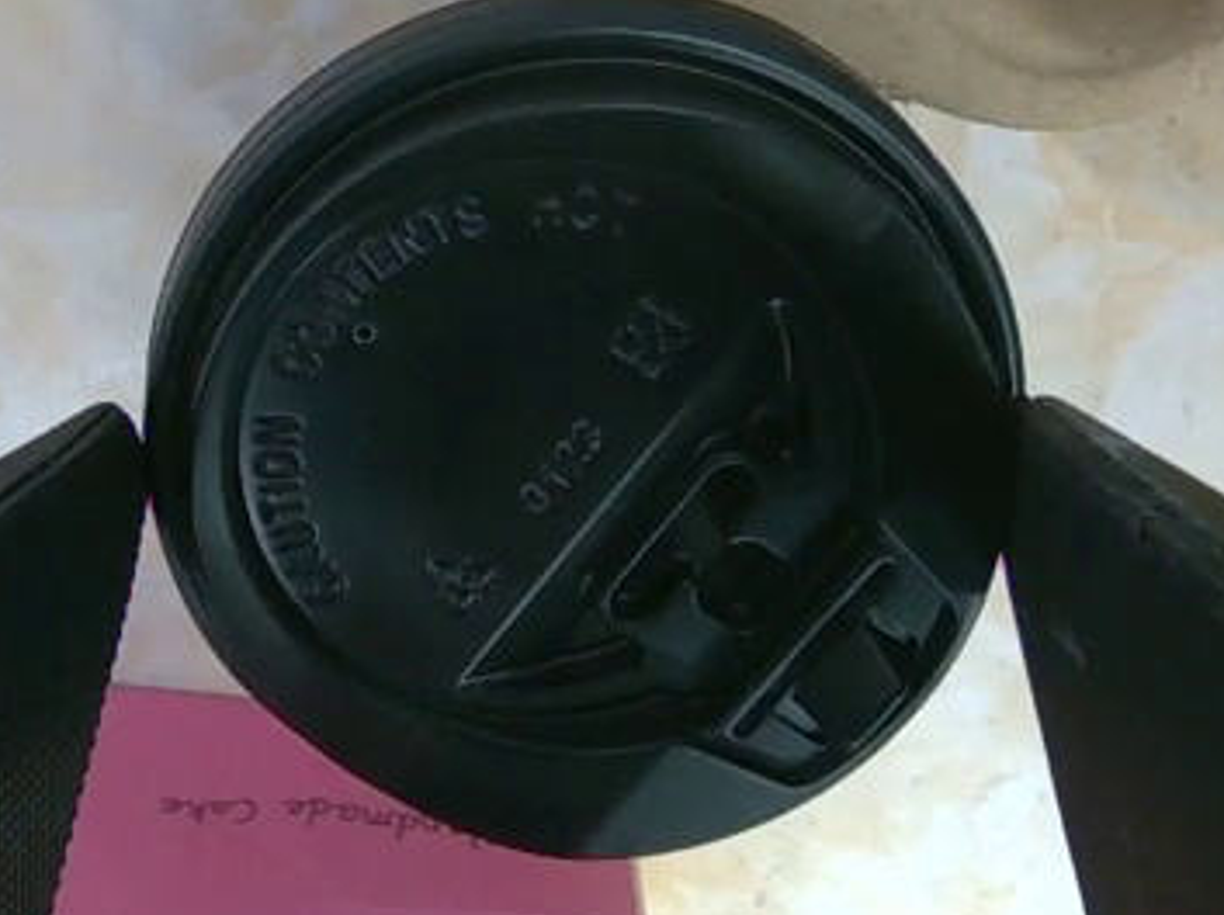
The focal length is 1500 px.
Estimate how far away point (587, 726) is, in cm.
14.9
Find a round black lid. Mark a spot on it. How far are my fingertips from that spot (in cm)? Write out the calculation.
Where the fingertips would meet: at (568, 438), depth ≈ 14.9 cm
Round black lid: at (591, 365), depth ≈ 14.1 cm
Forward = object depth - fingertip depth = 14.1 - 14.9 = -0.8 cm
Right of the fingertips ≈ 0.2 cm
Down from the fingertips ≈ -0.8 cm
Total distance = √(forward² + right² + down²) = √((-0.8)² + 0.2² + (-0.8)²) = 1.1 cm
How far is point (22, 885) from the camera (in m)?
0.118
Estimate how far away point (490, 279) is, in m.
0.138
